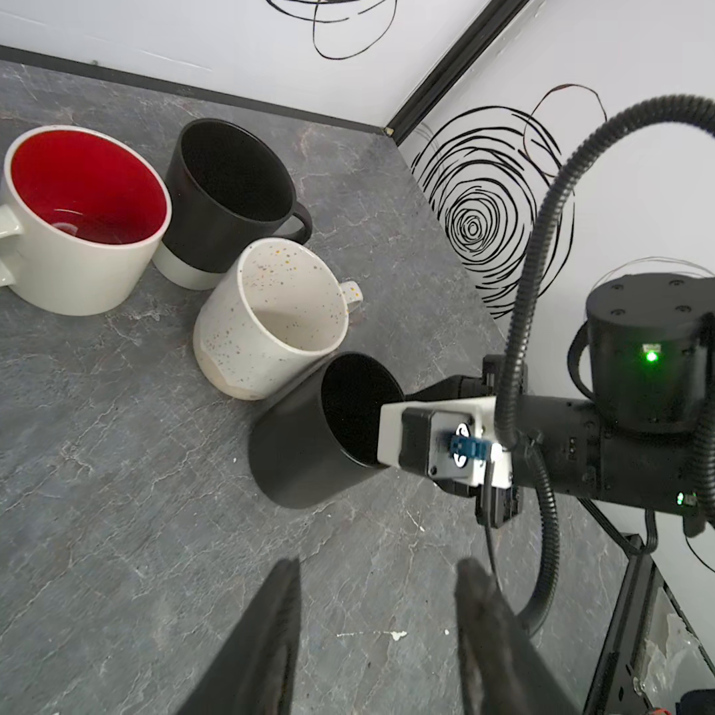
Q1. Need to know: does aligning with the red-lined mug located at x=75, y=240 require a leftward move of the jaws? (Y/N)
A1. Y

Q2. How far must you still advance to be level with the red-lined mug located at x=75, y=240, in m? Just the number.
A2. 0.175

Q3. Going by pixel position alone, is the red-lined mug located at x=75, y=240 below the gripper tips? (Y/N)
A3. N

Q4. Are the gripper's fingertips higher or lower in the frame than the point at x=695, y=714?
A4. higher

